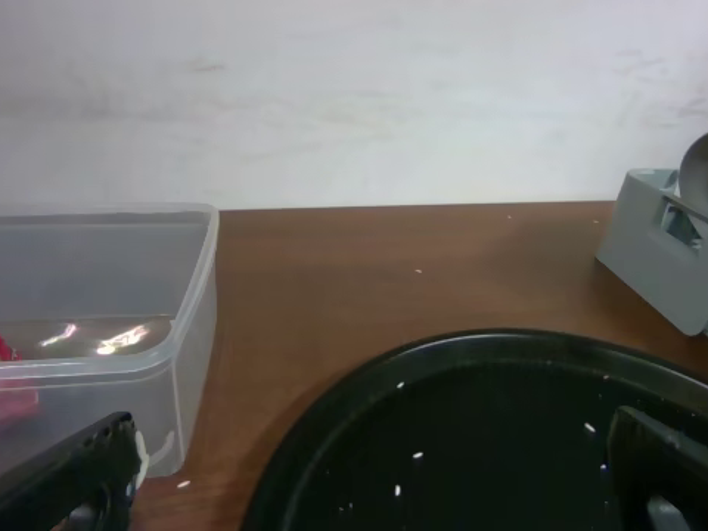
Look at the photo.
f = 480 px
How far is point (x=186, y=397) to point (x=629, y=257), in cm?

Looks like 44.6 centimetres.

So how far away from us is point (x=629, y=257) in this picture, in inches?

Roughly 19.2 inches.

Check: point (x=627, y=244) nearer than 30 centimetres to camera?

no

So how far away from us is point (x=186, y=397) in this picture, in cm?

27.9 centimetres or so.

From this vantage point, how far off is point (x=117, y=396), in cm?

23.0 centimetres or so.

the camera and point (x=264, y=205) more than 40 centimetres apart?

yes

